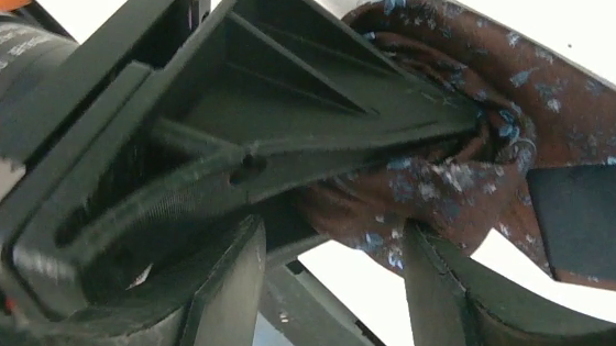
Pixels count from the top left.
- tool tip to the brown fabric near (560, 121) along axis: 0.016 metres
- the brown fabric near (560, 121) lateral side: Right
